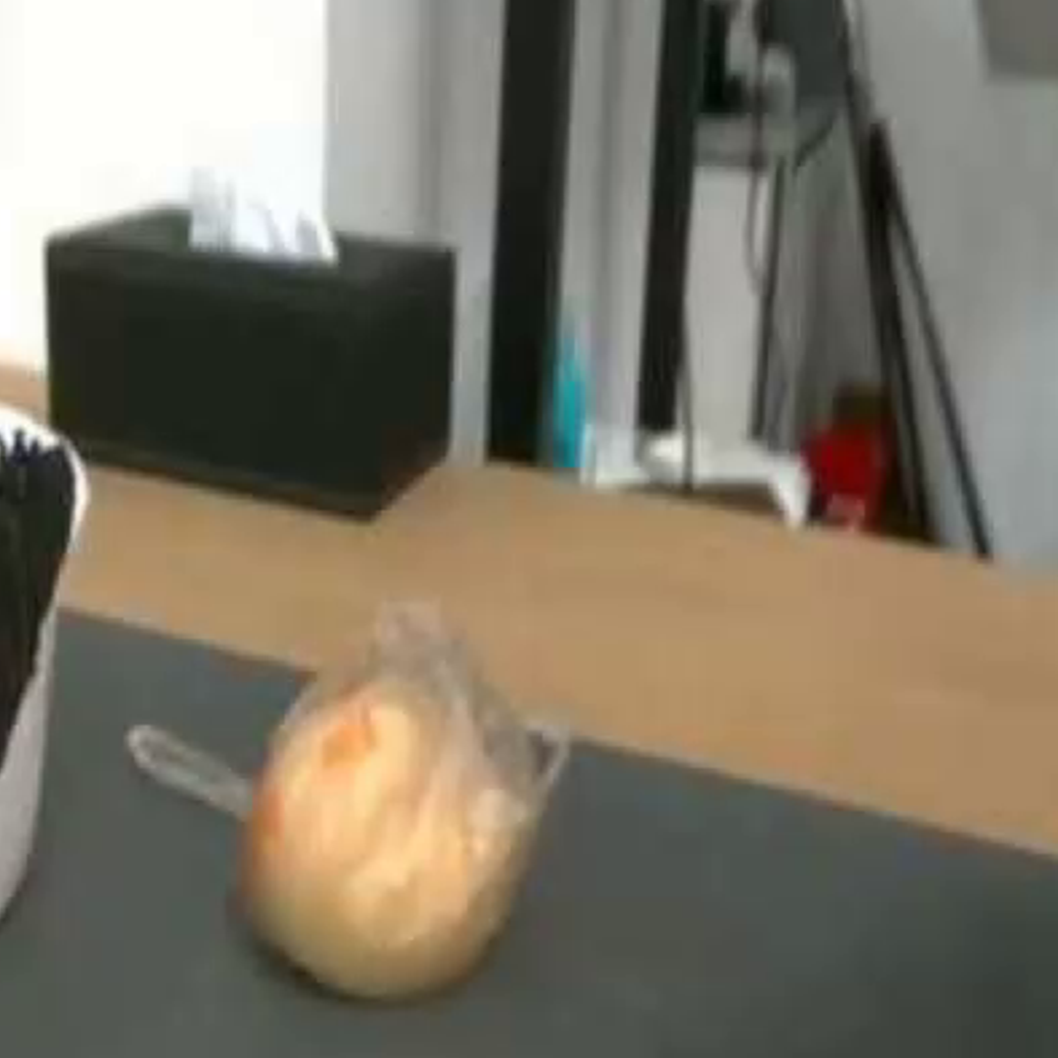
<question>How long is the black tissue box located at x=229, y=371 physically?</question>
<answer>22.5 cm.</answer>
